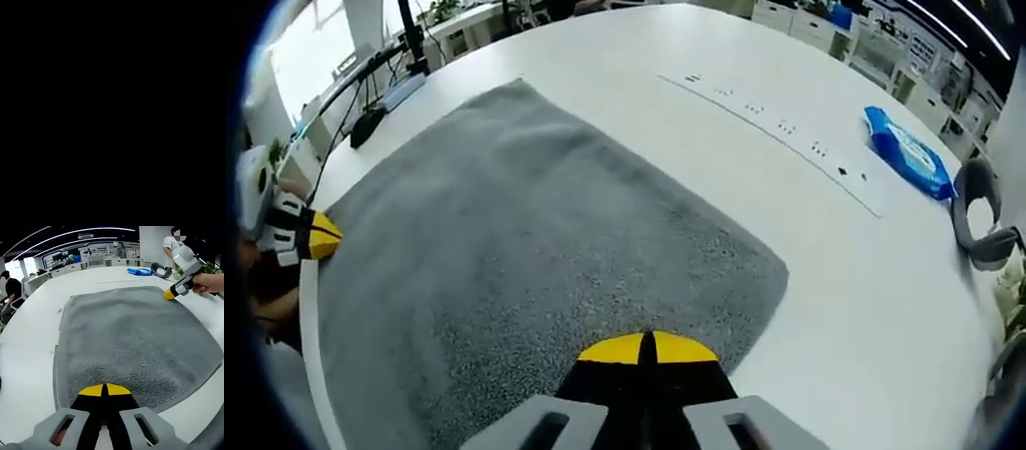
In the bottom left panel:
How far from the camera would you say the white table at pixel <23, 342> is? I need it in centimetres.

I'd estimate 17cm.

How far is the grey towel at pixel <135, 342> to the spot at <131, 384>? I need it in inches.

Looks like 3in.

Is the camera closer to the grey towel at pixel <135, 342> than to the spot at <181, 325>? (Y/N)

Y

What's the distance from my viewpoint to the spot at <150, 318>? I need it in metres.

Approximately 0.20m.

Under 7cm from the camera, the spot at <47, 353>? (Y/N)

N

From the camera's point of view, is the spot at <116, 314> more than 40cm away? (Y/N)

N

